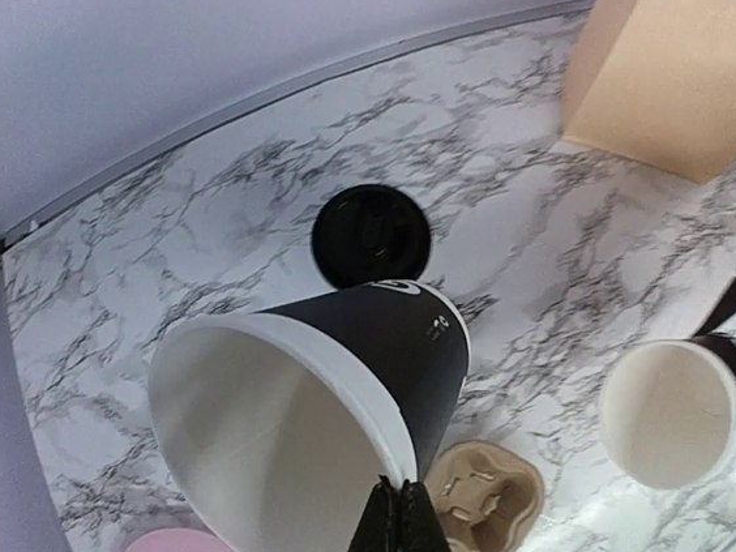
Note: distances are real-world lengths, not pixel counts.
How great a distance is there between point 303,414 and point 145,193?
0.42m

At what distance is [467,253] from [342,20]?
311 mm

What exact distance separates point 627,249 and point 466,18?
0.37 metres

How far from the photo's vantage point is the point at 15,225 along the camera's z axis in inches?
19.16

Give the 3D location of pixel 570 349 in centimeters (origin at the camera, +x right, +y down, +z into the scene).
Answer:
(19.8, 7.2, 39.7)

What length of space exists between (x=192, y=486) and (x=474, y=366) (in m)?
0.31

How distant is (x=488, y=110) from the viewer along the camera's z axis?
1.565 ft

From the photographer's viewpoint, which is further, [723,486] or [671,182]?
[671,182]

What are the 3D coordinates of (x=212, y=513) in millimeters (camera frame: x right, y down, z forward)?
(-54, 80, 129)

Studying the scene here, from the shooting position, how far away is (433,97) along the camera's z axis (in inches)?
19.11

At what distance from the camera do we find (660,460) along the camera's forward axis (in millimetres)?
194

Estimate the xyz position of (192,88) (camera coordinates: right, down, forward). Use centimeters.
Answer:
(-20.9, -21.9, 46.0)

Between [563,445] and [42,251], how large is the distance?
2.105 feet

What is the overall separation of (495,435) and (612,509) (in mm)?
152

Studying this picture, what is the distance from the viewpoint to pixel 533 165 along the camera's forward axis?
0.45 meters

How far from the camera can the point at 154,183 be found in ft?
1.56

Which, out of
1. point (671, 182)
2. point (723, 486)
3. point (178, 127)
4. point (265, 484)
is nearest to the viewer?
point (265, 484)

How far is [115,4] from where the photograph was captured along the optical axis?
0.32 metres

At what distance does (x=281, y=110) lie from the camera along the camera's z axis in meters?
0.49

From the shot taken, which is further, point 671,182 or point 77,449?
point 671,182

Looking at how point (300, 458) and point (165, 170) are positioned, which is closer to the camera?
point (300, 458)

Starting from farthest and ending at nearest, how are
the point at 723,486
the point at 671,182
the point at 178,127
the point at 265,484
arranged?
the point at 178,127
the point at 671,182
the point at 723,486
the point at 265,484

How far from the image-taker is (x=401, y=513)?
0.259 feet
